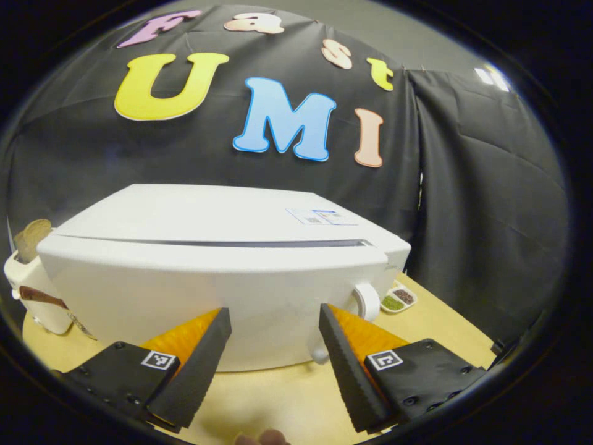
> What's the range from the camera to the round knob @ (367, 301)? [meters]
0.179 meters
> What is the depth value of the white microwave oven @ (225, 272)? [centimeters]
13.3 centimeters
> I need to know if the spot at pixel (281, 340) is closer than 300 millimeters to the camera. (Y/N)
Y
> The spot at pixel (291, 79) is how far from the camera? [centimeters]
52.7 centimeters
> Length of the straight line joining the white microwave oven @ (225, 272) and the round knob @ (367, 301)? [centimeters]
14.3 centimeters
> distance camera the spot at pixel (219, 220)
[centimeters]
20.6 centimeters
